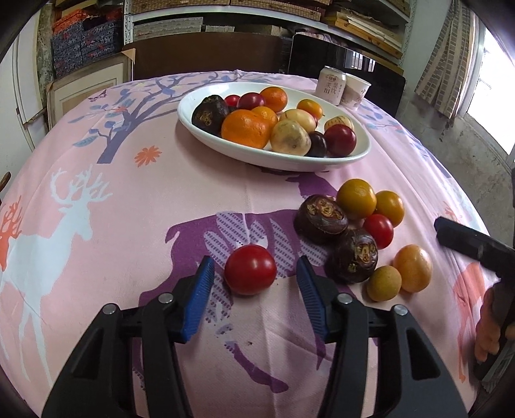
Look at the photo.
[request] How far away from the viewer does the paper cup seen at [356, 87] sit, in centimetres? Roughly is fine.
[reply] 35cm
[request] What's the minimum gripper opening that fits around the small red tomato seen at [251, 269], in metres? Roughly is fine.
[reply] 0.03m
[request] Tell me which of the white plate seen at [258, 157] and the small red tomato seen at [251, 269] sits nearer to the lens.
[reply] The small red tomato
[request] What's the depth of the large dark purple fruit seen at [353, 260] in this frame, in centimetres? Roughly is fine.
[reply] 12cm
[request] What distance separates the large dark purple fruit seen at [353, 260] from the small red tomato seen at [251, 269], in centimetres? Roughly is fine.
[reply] 7cm
